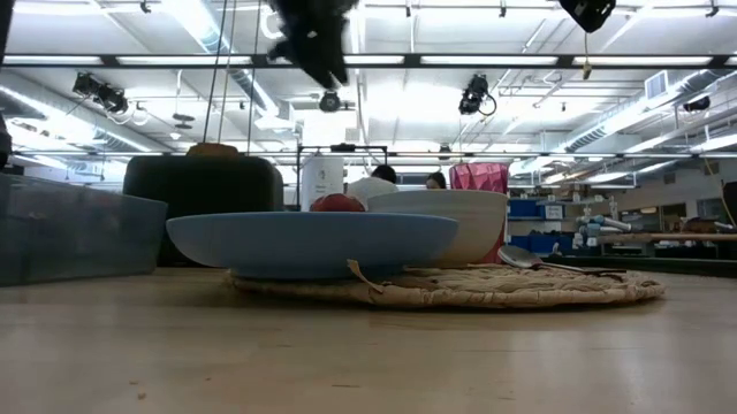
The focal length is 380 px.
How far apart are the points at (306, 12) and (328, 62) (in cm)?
6.5
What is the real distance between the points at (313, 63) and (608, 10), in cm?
35.2
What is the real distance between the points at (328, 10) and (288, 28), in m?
0.091
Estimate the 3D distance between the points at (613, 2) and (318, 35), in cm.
31.8
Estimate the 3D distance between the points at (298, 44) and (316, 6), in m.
0.100
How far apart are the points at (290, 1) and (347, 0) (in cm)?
8.6
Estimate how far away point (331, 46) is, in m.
0.484
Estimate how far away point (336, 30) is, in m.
0.480
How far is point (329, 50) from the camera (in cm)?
47.8
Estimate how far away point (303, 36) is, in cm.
51.2
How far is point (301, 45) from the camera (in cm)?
51.8
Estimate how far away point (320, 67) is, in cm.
52.9
